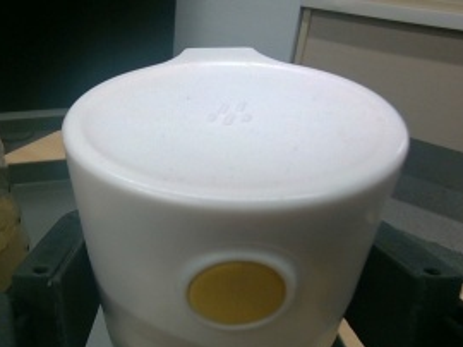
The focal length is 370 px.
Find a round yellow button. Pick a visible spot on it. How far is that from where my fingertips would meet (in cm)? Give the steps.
Where the fingertips would meet: pixel (212, 227), depth ~ 11.2 cm
Round yellow button: pixel (237, 289), depth ~ 4.6 cm
Ahead = object depth - fingertip depth = 4.6 - 11.2 = -6.6 cm
Right of the fingertips ~ -0.2 cm
Down from the fingertips ~ 0.4 cm
Distance = sqrt(ahead**2 + right**2 + down**2) = sqrt((-6.6)**2 + (-0.2)**2 + 0.4**2) = 6.6 cm
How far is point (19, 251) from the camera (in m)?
0.192
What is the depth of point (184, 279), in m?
0.047
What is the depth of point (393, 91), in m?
1.191
